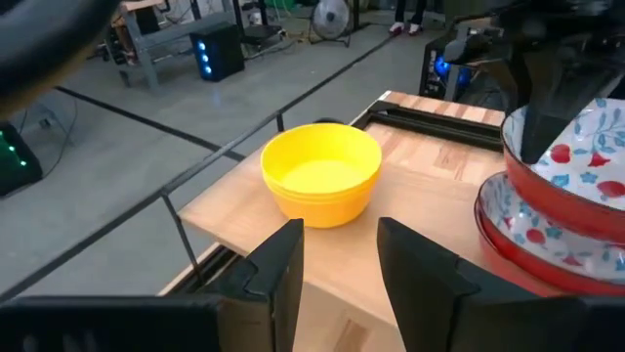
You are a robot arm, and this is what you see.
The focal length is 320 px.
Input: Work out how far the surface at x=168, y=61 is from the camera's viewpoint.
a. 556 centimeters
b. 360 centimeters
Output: b. 360 centimeters
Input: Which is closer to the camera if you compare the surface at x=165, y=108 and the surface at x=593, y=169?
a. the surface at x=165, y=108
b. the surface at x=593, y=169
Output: b. the surface at x=593, y=169
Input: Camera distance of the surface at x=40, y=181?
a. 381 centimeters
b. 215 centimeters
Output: b. 215 centimeters
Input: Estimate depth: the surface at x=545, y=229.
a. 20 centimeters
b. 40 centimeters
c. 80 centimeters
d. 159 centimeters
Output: a. 20 centimeters
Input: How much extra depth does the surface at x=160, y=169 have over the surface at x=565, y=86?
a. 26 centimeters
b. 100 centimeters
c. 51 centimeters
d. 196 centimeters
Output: d. 196 centimeters
